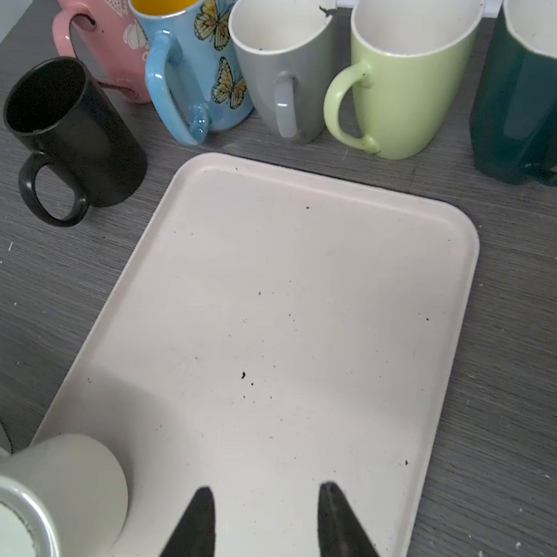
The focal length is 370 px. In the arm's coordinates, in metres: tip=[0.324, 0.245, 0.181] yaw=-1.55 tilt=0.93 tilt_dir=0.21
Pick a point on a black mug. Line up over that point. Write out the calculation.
Black mug: pixel (64, 119)
Where the gripper would land: (334, 487)
Offset right in the image ≈ -0.186 m
Offset up in the image ≈ 0.241 m
Image right, in the arm's axes = (cos(yaw), sin(yaw)) = (cos(-1.55), sin(-1.55)) = (0.021, -1.000)
Image up, in the arm's axes = (-sin(yaw), cos(yaw)) = (1.000, 0.021)
Move = offset right · image right + offset up · image up = -0.186 · (0.021, -1.000) + 0.241 · (1.000, 0.021) = (0.237, 0.191) m
Goal = tip + move = (0.324, 0.245) + (0.237, 0.191) = (0.561, 0.436) m
Length of the move = √(0.237² + 0.191²) = 0.304 m
Lined up already (within 0.02 m)? 0.304 ≥ 0.02, so no
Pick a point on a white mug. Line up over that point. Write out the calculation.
White mug: pixel (9, 539)
Where the gripper would land: (334, 487)
Offset right in the image ≈ -0.149 m
Offset up in the image ≈ -0.022 m
Image right, in the arm's axes = (cos(yaw), sin(yaw)) = (cos(-1.55), sin(-1.55)) = (0.021, -1.000)
Image up, in the arm's axes = (-sin(yaw), cos(yaw)) = (1.000, 0.021)
Move = offset right · image right + offset up · image up = -0.149 · (0.021, -1.000) + (-0.022) · (1.000, 0.021) = (-0.025, 0.149) m
Goal = tip + move = (0.324, 0.245) + (-0.025, 0.149) = (0.299, 0.394) m
Length of the move = √((-0.025)² + 0.149²) = 0.151 m
Lined up already (within 0.02 m)? 0.151 ≥ 0.02, so no
